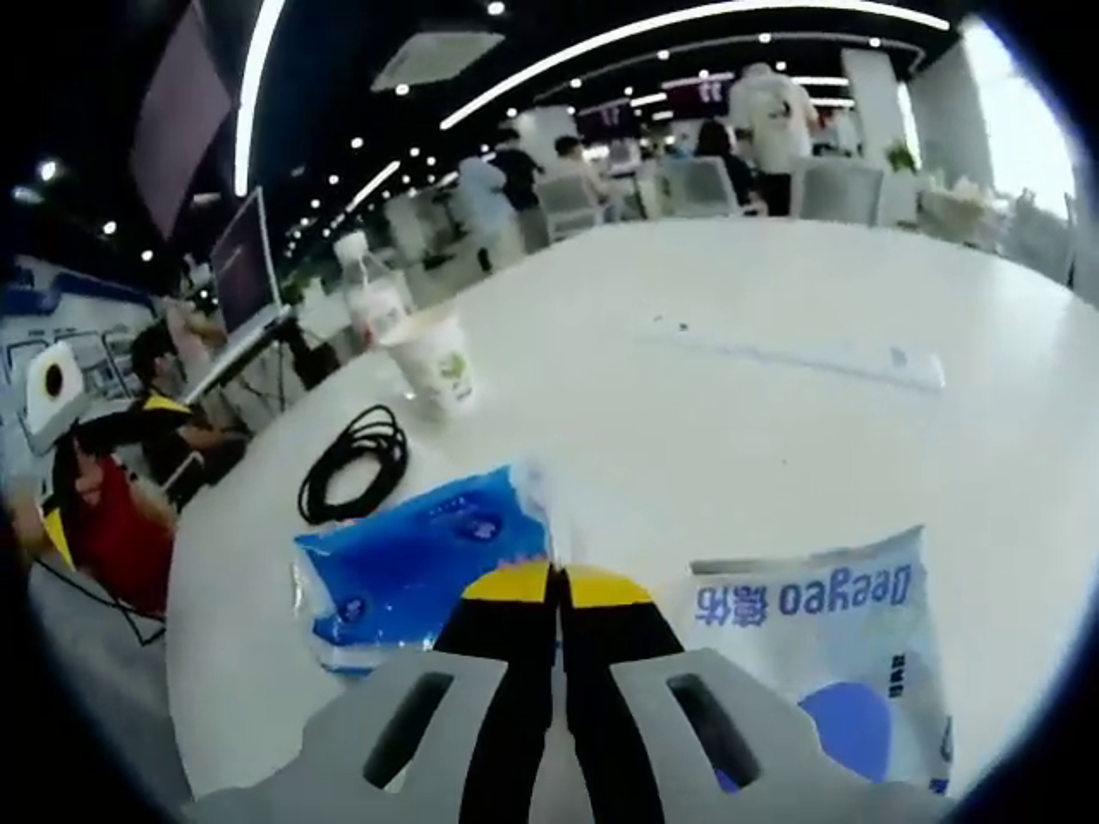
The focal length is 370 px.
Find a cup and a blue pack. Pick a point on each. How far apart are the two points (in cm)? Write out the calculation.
Cup: at (425, 342), depth: about 25.4 cm
Blue pack: at (383, 579), depth: about 13.7 cm
Gap across the image: about 12.6 cm
Depth gap = 25.4 - 13.7 = 11.7 cm
Total distance = sqrt(gap across the image^2 + depth gap^2) = sqrt(12.6^2 + 11.7^2) = 17.2 cm
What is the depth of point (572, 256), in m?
0.680
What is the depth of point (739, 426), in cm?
19.3
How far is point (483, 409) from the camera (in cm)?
29.3
